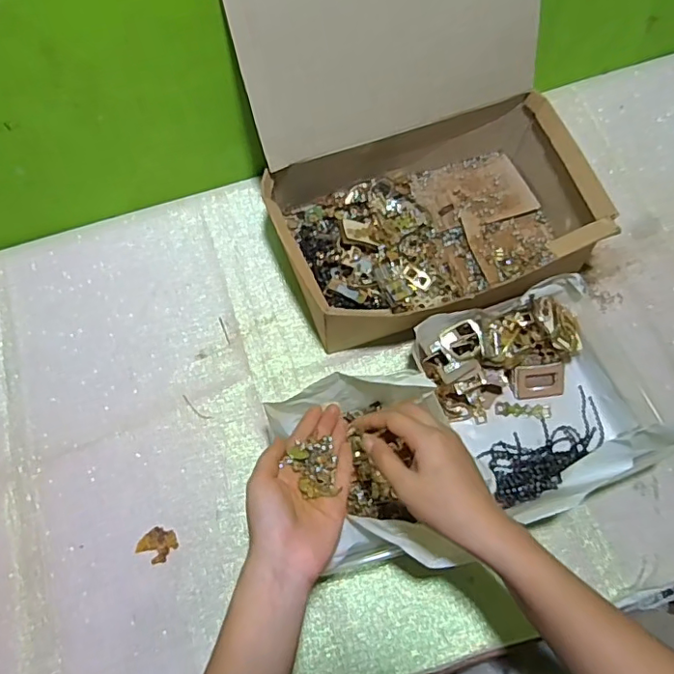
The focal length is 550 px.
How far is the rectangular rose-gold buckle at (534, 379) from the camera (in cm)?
59.8
